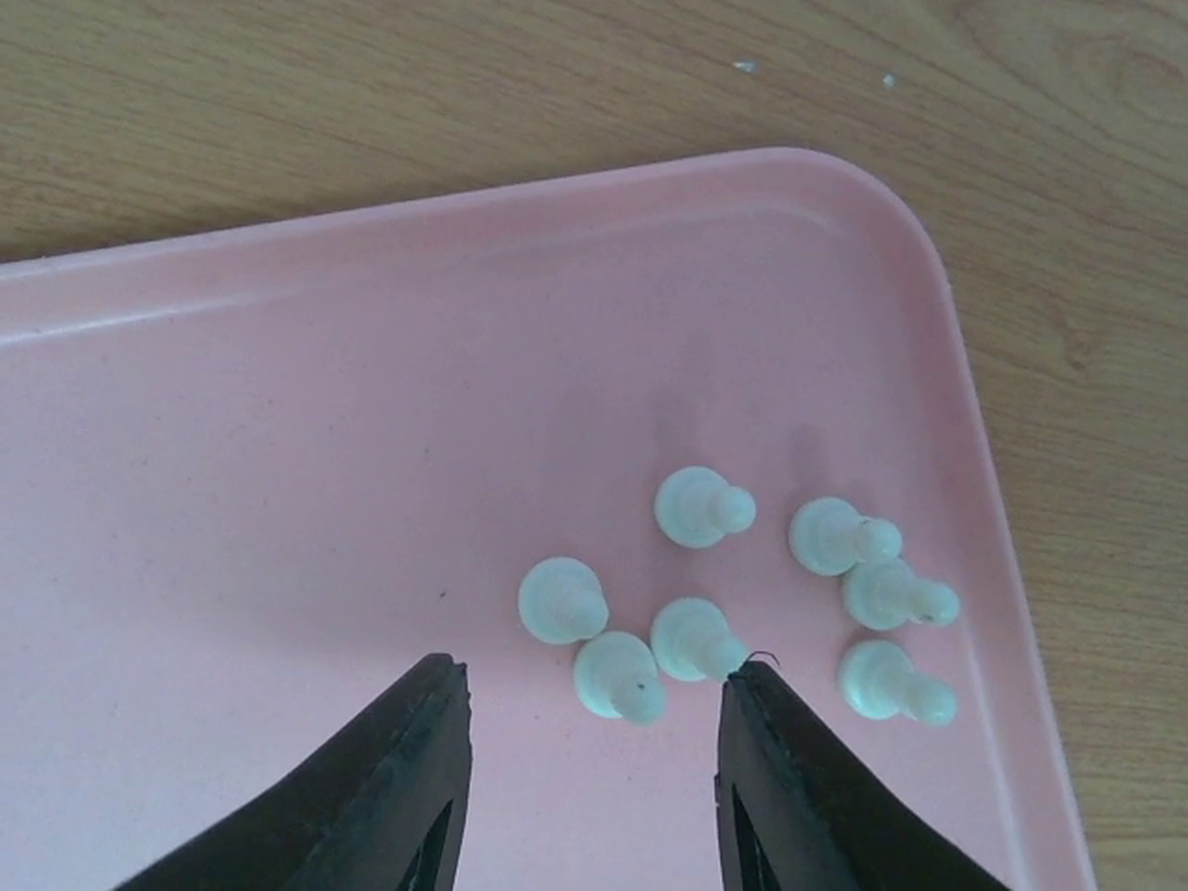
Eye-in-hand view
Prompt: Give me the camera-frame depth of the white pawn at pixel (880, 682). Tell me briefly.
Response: Estimated at 14.5 centimetres.

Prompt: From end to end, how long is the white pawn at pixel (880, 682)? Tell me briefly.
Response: Maybe 2.2 centimetres.

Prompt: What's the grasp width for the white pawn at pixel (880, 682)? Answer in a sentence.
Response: It measures about 1.2 centimetres.

